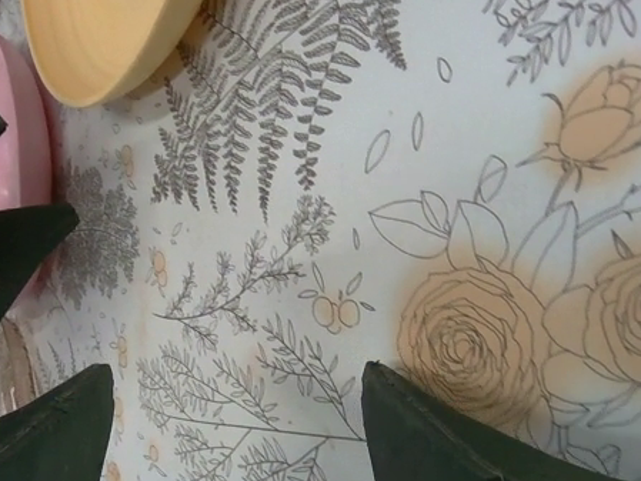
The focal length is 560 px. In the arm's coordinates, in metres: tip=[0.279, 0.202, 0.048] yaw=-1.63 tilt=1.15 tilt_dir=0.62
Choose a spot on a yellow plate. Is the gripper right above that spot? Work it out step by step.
Yellow plate: pixel (106, 17)
Spot straight below the gripper: (334, 363)
Offset right in the picture ≈ -0.146 m
Offset up in the picture ≈ 0.148 m
Picture right, in the arm's axes = (cos(yaw), sin(yaw)) = (cos(-1.63), sin(-1.63)) = (-0.059, -0.998)
Picture up, in the arm's axes = (-sin(yaw), cos(yaw)) = (0.998, -0.059)
Move = offset right × picture right + offset up × picture up = -0.146 × (-0.059, -0.998) + 0.148 × (0.998, -0.059) = (0.156, 0.137) m
Target = tip + move = (0.279, 0.202) + (0.156, 0.137) = (0.435, 0.339) m
Distance to move = √(0.156² + 0.137²) = 0.208 m
Lined up (within 0.02 m)? 0.208 ≥ 0.02, so no
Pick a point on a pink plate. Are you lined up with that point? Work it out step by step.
Pink plate: pixel (7, 77)
Spot straight below the gripper: (334, 363)
Offset right in the picture ≈ -0.233 m
Offset up in the picture ≈ 0.136 m
Picture right, in the arm's axes = (cos(yaw), sin(yaw)) = (cos(-1.63), sin(-1.63)) = (-0.059, -0.998)
Picture up, in the arm's axes = (-sin(yaw), cos(yaw)) = (0.998, -0.059)
Move = offset right × picture right + offset up × picture up = -0.233 × (-0.059, -0.998) + 0.136 × (0.998, -0.059) = (0.149, 0.225) m
Target = tip + move = (0.279, 0.202) + (0.149, 0.225) = (0.428, 0.427) m
Distance to move = √(0.149² + 0.225²) = 0.270 m
Lined up (within 0.02 m)? 0.270 ≥ 0.02, so no
